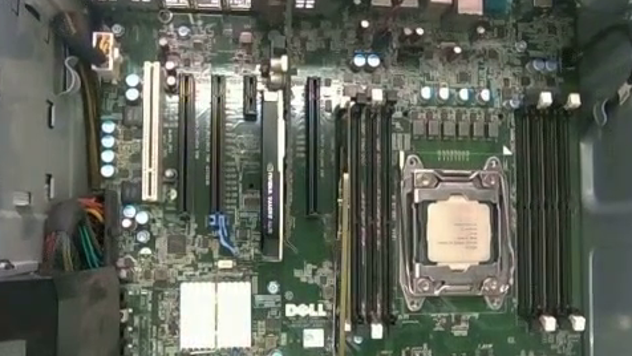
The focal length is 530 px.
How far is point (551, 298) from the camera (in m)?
0.354
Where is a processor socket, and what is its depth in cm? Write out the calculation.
Pixel: (461, 230)
Edge pixels: (456, 170), (456, 295)
Size in the image = 295 - 170 = 125 px
True size ≈ 8.3 cm
Depth = focal length × true size / size in the image = 530 × 8.3 / 125 = 35.2 cm
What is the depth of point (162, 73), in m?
0.334
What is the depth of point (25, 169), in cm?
24.4
